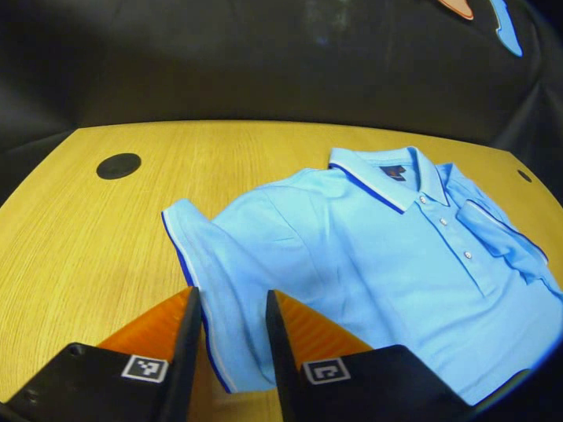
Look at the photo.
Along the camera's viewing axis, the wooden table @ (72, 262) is 12.9 centimeters out.
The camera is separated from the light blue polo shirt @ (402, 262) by 18.7 centimeters.
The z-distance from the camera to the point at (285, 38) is 24.6 centimeters.
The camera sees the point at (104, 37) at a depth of 17.6 centimeters.
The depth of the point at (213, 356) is 10.7 centimeters.
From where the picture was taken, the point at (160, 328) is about 8.8 centimeters away.
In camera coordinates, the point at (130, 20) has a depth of 17.3 centimeters.
